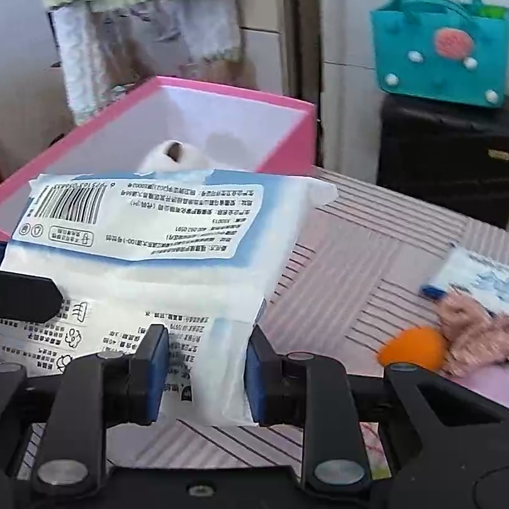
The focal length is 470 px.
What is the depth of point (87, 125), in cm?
47.5
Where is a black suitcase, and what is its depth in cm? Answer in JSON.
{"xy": [456, 157], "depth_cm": 90.8}
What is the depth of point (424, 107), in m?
0.913
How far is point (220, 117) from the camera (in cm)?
53.2
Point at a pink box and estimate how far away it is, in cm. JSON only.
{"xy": [246, 129], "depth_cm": 52.1}
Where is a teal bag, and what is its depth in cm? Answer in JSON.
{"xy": [442, 49], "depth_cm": 81.2}
